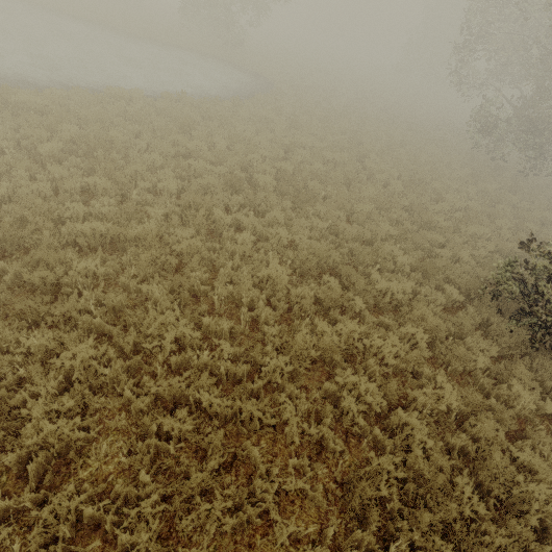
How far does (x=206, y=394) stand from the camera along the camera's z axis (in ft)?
15.9

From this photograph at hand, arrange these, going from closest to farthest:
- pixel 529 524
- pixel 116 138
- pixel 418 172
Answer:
1. pixel 529 524
2. pixel 116 138
3. pixel 418 172

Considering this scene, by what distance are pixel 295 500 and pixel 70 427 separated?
9.64 feet

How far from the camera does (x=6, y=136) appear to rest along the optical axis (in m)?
9.03

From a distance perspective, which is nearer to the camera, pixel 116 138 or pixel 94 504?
pixel 94 504

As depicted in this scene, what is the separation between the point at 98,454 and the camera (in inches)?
168

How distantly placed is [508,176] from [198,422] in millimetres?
22196

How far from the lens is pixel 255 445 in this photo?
4.90 m

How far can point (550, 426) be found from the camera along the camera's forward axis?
5.91m

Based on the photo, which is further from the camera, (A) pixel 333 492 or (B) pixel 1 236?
(B) pixel 1 236

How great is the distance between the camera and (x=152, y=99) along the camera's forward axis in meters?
13.9

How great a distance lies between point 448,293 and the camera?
8311 millimetres

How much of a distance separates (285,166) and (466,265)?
21.8ft

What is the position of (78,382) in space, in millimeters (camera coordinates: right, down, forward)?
(-2803, 1511, 5011)

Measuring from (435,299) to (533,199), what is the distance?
14413 mm

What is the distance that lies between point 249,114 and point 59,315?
45.1ft

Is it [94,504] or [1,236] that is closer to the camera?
[94,504]

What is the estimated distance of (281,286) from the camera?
6952mm

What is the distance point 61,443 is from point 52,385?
805 mm

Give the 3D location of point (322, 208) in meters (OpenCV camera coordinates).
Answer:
(1.47, -2.11, 10.24)

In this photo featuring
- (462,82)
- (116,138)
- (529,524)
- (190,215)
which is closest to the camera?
(529,524)
